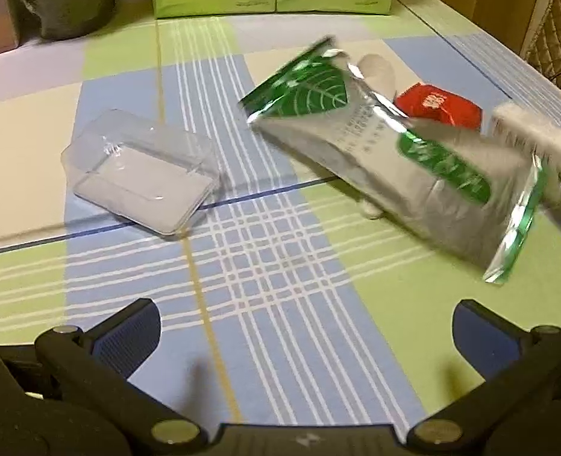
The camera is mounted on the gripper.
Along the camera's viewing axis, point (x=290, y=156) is 288 mm out.
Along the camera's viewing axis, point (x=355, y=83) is 257 mm out.
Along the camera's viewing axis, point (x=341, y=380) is 188 mm out.
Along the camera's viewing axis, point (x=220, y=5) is 423 mm out.
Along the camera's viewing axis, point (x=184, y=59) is 369 mm out.
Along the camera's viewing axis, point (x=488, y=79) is 374 mm out.
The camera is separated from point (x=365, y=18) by 445 mm.
